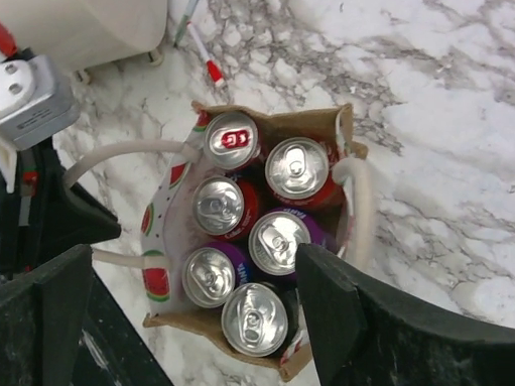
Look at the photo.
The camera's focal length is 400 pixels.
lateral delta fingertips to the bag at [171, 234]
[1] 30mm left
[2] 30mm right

[1]

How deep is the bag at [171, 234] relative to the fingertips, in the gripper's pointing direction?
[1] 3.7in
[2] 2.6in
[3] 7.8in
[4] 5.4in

[4]

